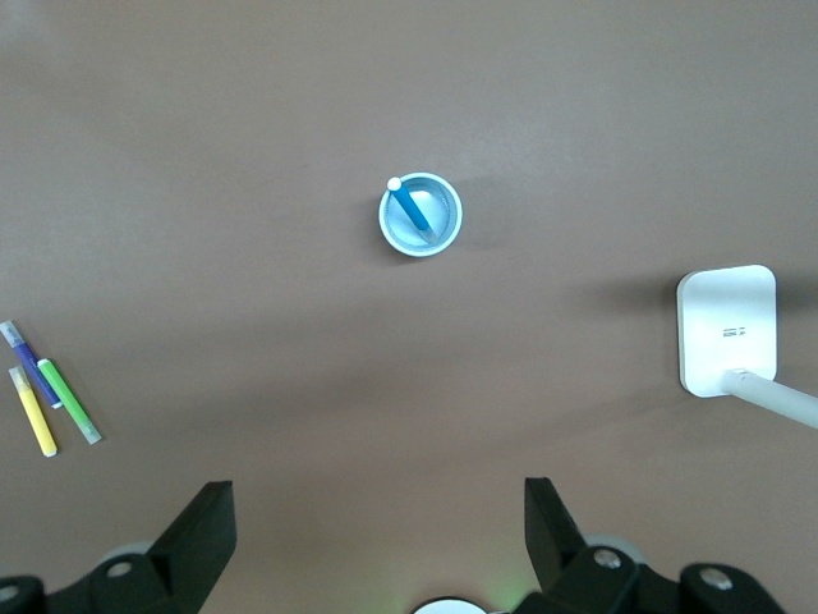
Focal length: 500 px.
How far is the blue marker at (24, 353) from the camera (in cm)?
67.5
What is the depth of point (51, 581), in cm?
72.7
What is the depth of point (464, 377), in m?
0.66
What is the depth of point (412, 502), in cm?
69.4
